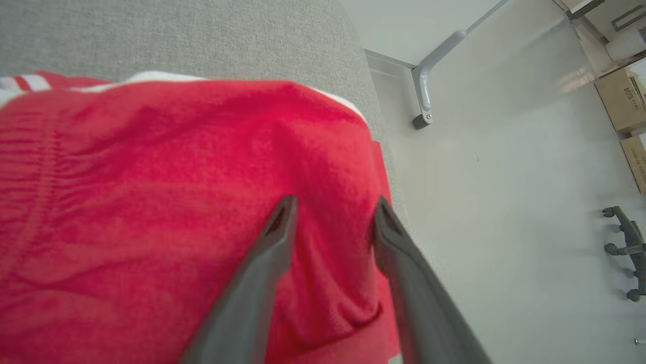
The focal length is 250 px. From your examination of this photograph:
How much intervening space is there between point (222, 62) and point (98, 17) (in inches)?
2.93

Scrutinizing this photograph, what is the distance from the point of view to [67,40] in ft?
0.431

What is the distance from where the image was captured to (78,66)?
13.2 centimetres

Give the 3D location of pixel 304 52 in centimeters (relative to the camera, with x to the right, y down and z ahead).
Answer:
(-1.6, -11.3, 21.8)

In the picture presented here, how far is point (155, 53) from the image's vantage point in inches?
6.10

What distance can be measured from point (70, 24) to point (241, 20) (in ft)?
0.355

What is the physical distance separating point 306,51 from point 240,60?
0.064 m

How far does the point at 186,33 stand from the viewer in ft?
0.553

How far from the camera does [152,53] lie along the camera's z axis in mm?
154

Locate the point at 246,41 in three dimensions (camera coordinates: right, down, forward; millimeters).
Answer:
(-59, -109, 191)

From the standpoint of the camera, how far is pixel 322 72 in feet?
0.720

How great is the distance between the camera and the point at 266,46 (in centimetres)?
20.0

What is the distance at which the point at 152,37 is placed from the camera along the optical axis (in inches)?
6.17

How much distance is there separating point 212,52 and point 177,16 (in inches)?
1.33

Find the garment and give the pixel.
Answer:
[151, 202]
